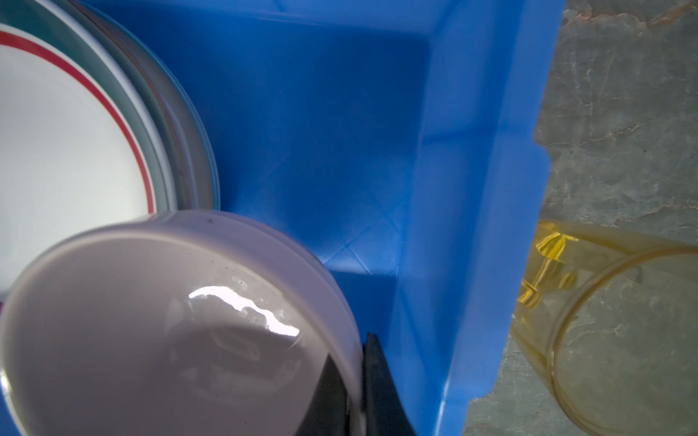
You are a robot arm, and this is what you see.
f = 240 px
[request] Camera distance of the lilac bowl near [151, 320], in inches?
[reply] It's about 4.0 inches away.
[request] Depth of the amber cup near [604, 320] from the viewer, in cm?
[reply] 19.1 centimeters, roughly.
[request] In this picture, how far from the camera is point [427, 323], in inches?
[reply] Roughly 4.5 inches.
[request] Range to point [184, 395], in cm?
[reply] 10.9 centimeters from the camera.
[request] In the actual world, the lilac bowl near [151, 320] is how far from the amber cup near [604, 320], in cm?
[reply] About 29.7 centimeters.
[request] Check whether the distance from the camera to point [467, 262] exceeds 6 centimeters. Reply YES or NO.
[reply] YES
